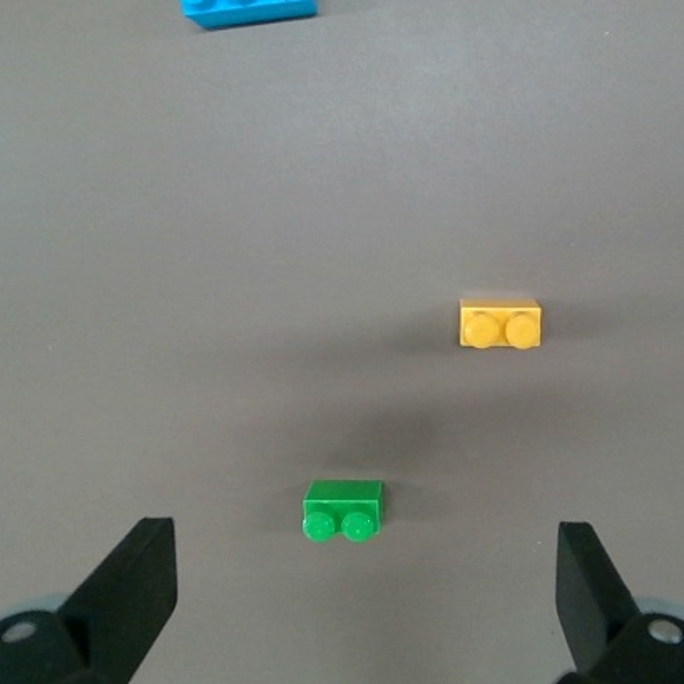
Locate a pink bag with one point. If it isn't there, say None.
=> None
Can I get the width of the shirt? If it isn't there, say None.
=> None
